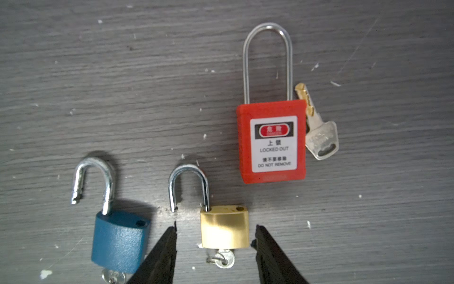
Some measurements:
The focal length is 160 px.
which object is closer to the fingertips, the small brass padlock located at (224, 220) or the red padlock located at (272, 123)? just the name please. the small brass padlock
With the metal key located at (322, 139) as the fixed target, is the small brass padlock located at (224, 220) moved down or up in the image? up
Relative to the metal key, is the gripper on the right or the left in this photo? left
